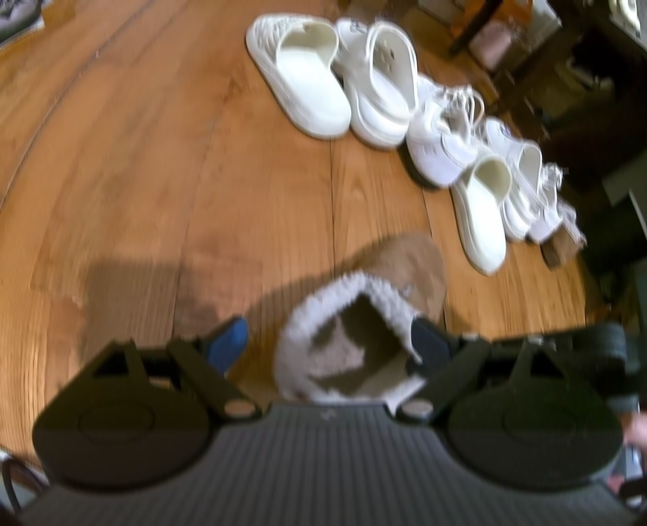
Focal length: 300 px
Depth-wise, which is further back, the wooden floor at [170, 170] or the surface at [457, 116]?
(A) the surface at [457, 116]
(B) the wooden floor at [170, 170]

A

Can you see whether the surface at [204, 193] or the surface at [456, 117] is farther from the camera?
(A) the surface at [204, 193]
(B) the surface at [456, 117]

B

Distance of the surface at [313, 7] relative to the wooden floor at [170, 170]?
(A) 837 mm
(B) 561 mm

B

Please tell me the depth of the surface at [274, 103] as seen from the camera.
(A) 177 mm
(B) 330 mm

B

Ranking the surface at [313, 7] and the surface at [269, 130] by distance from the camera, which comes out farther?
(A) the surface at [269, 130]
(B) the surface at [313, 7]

B

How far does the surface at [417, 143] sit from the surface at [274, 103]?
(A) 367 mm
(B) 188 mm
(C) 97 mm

B

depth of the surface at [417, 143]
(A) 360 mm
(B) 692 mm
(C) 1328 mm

A

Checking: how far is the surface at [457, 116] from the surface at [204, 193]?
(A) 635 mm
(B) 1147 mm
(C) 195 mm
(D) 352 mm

D

